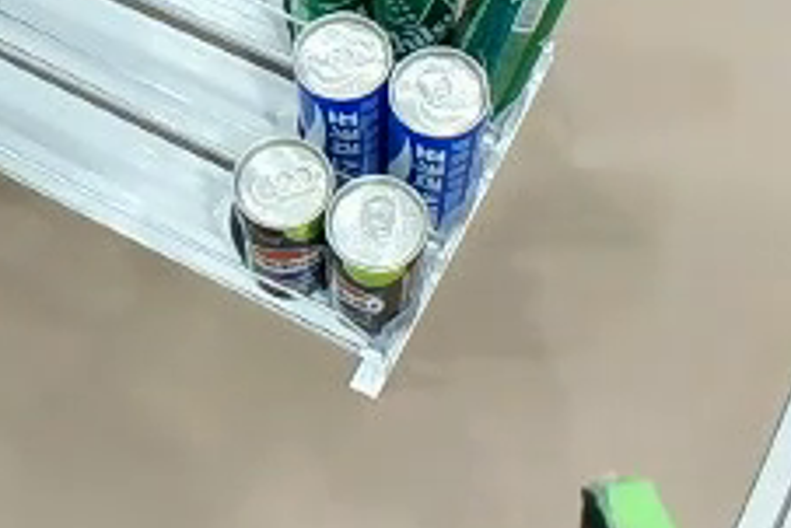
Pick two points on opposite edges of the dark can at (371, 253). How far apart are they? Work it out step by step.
Actual size ≈ 4.5 cm
Opposite edges: (330, 253), (421, 253)
Size in the image = 421 - 330 = 91 px
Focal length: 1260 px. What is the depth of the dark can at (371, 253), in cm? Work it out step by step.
Distance = focal length · actual size / size in the image = 1260 · 4.5 / 91 = 62.3 cm
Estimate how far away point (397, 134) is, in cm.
64.0
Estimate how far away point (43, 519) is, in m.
0.691
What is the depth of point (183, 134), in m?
0.787
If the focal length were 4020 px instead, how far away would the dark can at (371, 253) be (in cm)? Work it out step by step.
Distance = focal length · actual size / size in the image = 4020 · 4.5 / 91 = 198.8 cm
